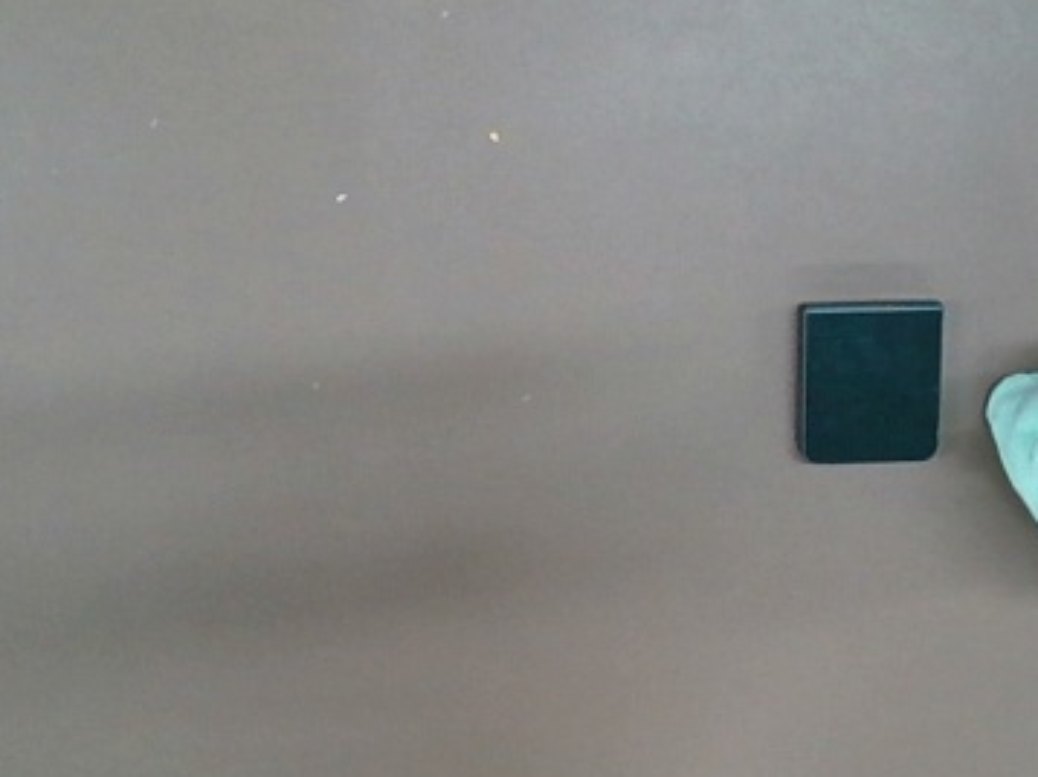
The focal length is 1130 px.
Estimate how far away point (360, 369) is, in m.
0.588
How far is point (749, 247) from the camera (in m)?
0.574
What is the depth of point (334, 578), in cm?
61.7
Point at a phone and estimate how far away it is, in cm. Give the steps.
Pixel: (871, 381)
Edge pixels: (869, 302), (869, 462)
Apparent size = 462 - 302 = 160 px
True size ≈ 8.4 cm
Distance = focal length · true size / apparent size = 1130 · 8.4 / 160 = 59.3 cm
